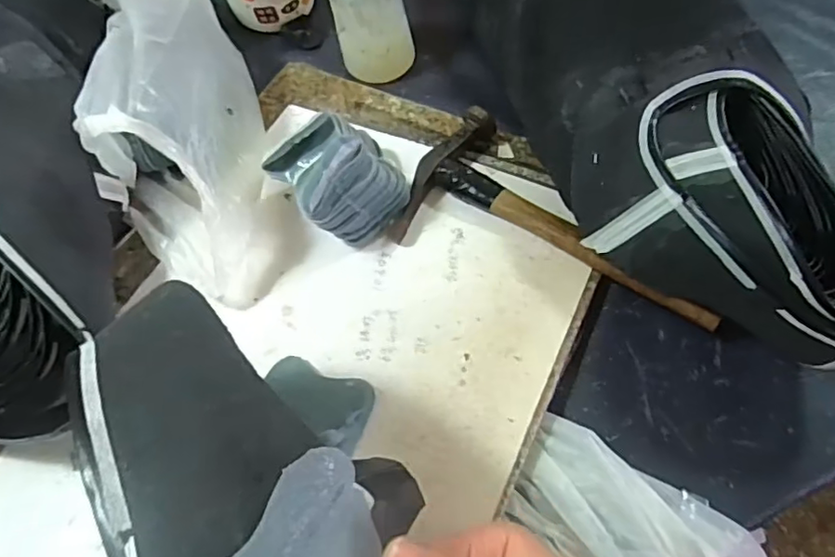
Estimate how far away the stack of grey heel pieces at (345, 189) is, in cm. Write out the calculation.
Opposite edges: (298, 131), (386, 231)
Physical span: about 9.5 cm
Span in pixels = sqrt((386 - 298)^2 + (231 - 131)^2) = 133 px
Focal length: about 600 px
Distance from the camera = focal length * physical span / span in pixels = 600 * 9.5 / 133 = 42.9 cm
